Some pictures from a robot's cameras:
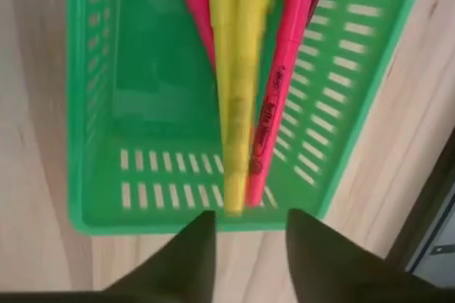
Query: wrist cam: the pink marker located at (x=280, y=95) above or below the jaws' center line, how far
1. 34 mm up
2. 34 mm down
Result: 1.
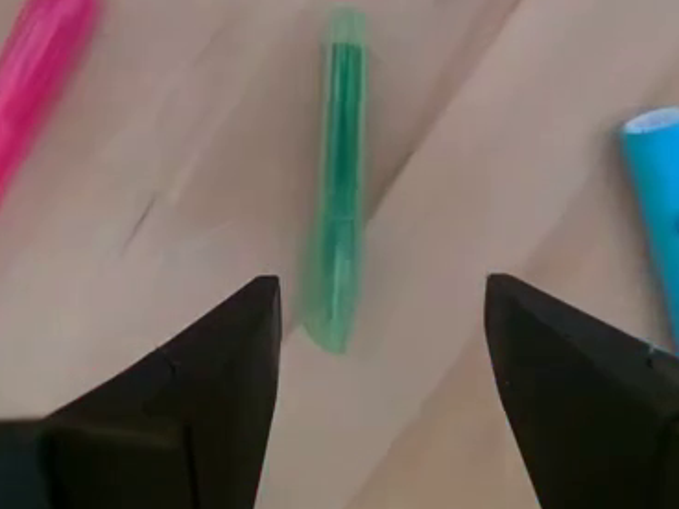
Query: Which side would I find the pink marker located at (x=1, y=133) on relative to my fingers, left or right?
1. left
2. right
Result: 1.
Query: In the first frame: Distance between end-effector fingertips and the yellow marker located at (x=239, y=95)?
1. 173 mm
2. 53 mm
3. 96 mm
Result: 2.
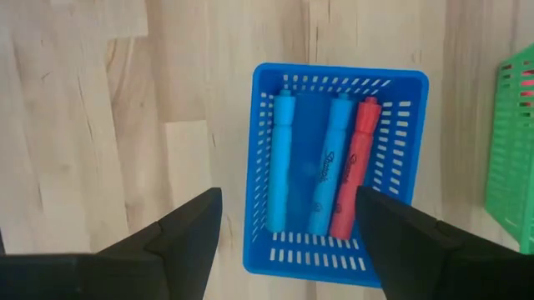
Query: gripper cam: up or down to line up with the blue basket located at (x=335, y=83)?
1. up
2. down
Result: 1.
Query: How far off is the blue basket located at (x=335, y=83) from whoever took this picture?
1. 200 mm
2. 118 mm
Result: 1.
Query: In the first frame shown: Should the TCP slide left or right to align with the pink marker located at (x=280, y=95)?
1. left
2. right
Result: 2.
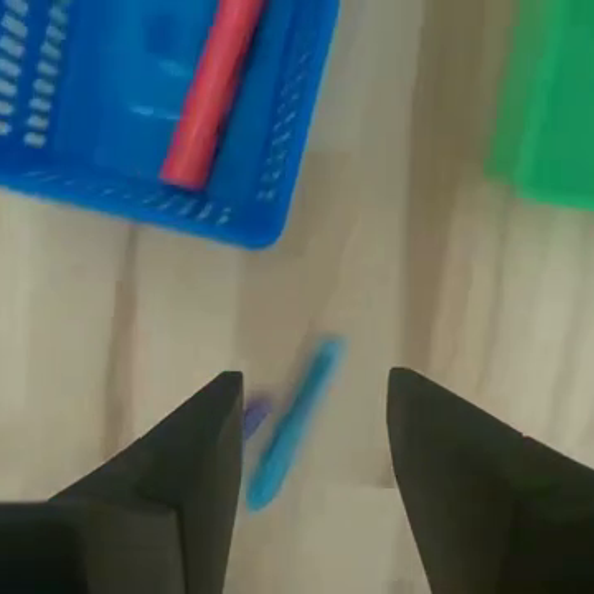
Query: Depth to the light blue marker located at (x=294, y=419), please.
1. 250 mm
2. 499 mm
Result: 1.
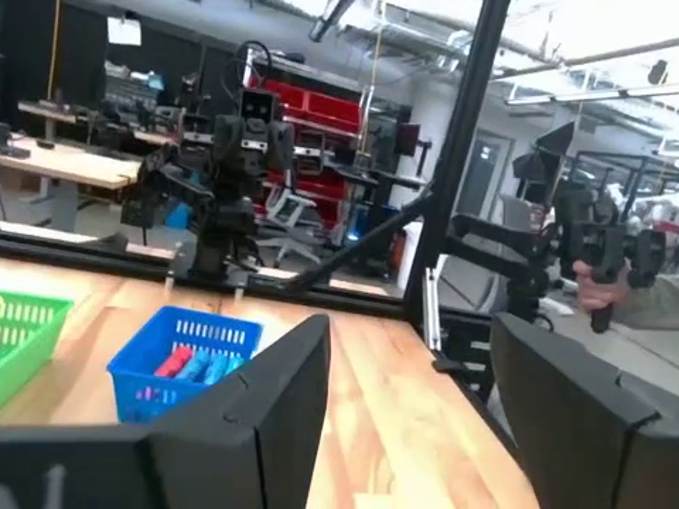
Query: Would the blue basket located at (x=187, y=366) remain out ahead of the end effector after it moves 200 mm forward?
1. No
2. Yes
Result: 2.
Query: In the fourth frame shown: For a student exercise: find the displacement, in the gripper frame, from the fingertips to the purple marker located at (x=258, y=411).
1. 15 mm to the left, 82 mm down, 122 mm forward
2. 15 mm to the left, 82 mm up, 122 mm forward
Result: 1.
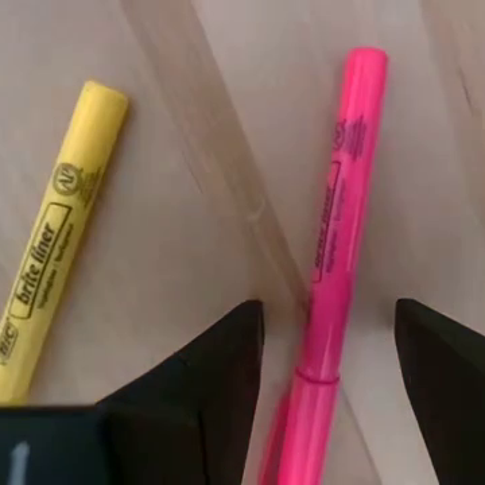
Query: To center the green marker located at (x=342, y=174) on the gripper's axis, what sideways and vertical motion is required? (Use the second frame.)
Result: 8 mm to the left, 8 mm up
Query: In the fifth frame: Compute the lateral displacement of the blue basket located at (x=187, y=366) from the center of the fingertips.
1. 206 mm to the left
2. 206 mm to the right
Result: 1.
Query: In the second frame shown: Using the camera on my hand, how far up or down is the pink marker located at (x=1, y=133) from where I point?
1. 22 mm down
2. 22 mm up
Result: 2.
